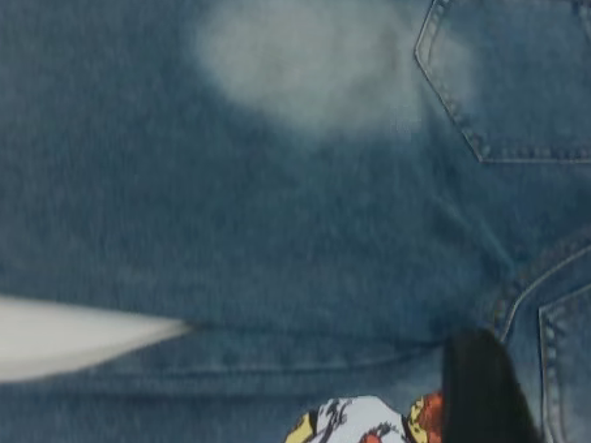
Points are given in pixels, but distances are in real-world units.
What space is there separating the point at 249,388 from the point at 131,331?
0.032 meters

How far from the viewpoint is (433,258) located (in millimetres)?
220

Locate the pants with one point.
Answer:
(281, 143)

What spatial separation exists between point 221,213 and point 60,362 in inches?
2.10

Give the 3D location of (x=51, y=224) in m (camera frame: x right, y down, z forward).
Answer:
(-0.059, 0.001, 0.197)

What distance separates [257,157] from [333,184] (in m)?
0.022

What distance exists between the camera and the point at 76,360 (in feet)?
0.637

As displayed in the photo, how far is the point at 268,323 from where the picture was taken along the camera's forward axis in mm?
204

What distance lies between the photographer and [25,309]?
19.4cm

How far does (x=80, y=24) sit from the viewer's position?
21.7cm

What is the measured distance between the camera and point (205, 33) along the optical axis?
0.737 ft

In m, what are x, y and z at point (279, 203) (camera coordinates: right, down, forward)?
(-0.004, -0.005, 0.213)

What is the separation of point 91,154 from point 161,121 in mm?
20

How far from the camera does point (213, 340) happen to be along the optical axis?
201mm

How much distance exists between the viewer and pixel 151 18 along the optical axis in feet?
0.728
